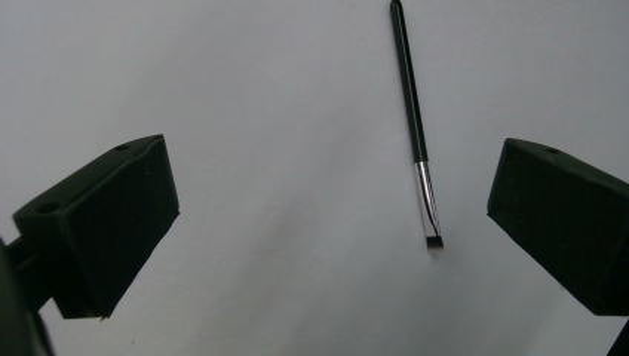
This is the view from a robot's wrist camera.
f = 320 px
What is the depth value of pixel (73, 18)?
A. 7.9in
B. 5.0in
A. 7.9in
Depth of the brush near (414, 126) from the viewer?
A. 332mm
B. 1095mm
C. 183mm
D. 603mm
C. 183mm
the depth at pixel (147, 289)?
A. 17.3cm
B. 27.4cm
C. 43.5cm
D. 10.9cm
A. 17.3cm
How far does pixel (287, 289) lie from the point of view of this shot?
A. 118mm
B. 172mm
B. 172mm
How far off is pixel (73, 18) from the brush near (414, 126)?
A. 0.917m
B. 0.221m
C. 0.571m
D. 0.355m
B. 0.221m
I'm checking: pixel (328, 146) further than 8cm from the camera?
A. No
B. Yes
B. Yes
